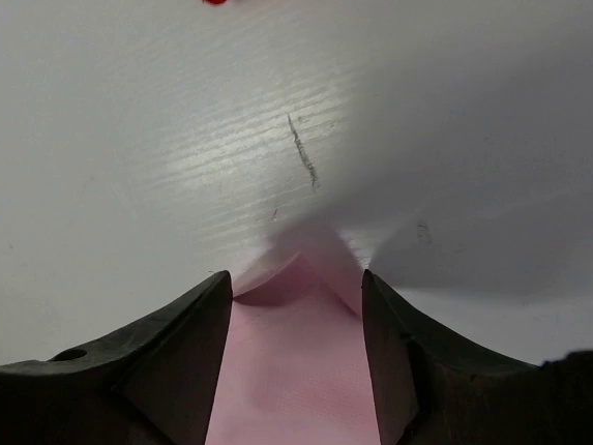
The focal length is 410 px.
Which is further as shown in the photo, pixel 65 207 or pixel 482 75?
pixel 65 207

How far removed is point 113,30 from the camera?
149 millimetres

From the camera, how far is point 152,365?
7.6cm

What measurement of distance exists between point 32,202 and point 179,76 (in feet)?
0.362

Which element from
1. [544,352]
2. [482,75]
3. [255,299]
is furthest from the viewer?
[255,299]

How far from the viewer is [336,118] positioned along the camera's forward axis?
0.133 metres

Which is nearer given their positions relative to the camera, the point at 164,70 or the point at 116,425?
the point at 116,425

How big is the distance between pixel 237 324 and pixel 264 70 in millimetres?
109

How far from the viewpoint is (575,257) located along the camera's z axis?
4.85 inches

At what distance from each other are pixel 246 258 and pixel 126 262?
65mm

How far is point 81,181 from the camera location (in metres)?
0.183

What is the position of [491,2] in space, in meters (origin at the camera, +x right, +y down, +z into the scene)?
(0.052, -0.059, 0.107)

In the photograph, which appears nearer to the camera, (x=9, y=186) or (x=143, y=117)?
(x=143, y=117)

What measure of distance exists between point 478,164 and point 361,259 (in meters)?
0.052

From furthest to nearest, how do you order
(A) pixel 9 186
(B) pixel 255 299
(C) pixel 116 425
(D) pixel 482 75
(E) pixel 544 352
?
(A) pixel 9 186 > (B) pixel 255 299 > (E) pixel 544 352 > (D) pixel 482 75 > (C) pixel 116 425

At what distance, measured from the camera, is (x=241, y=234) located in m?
0.164

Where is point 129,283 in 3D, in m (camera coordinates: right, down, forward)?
(-0.081, 0.029, 0.198)

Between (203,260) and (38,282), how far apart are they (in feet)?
0.370

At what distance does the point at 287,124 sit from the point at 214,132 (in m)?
0.029

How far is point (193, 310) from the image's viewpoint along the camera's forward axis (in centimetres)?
10.4

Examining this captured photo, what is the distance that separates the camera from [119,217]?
0.184 meters

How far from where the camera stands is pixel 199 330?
4.18 inches

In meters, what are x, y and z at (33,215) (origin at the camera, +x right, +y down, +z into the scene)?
(-0.130, -0.003, 0.204)
